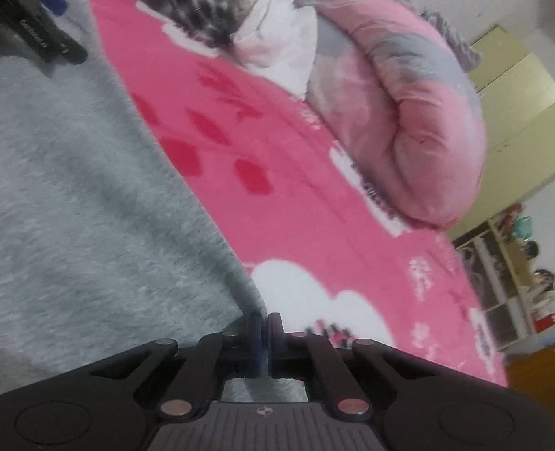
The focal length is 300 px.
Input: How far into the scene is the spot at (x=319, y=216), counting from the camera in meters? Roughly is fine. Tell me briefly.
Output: 0.37 m from the camera.
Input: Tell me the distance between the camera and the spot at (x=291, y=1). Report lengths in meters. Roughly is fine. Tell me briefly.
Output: 0.52 m or so.
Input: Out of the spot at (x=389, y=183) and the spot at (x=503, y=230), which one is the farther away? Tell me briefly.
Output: That's the spot at (x=503, y=230).
